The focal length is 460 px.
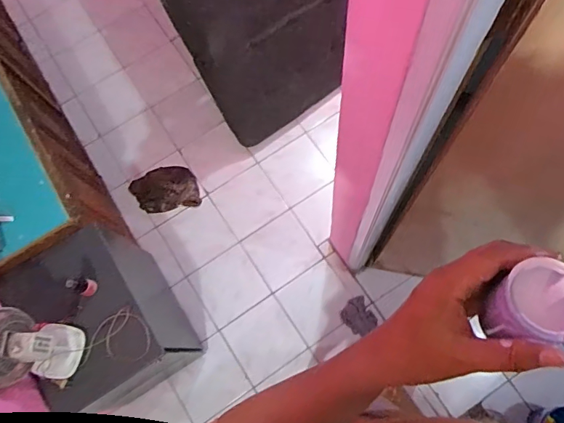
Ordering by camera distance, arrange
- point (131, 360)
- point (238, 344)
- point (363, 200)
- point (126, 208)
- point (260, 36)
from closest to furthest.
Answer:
1. point (363, 200)
2. point (131, 360)
3. point (260, 36)
4. point (238, 344)
5. point (126, 208)

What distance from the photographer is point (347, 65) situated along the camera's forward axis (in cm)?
85.8

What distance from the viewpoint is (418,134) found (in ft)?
2.592

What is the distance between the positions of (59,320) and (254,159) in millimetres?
1217

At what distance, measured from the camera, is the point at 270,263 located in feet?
8.172

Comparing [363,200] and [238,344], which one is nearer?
[363,200]

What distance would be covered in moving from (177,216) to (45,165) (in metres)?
0.802

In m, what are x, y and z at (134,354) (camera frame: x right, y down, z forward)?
(-0.550, 0.533, 1.763)

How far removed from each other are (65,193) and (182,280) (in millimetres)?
775

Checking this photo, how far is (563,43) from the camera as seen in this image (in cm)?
55.5

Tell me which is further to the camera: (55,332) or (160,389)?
(160,389)

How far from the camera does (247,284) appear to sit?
2.487m

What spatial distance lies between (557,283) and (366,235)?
1.268 meters

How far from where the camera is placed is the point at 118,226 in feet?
8.640

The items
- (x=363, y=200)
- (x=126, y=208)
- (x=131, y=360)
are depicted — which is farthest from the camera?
(x=126, y=208)

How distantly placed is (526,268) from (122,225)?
8.550ft

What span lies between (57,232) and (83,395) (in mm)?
654

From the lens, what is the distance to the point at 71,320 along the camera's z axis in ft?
5.988

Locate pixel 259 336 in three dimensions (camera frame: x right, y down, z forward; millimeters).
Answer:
(-118, 654, 2432)

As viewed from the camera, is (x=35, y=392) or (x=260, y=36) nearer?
(x=35, y=392)

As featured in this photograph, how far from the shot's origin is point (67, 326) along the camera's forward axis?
1781 millimetres

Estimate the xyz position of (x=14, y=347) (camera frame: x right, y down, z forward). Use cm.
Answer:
(-84.9, 43.2, 152.7)

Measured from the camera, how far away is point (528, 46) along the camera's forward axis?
56.8 cm
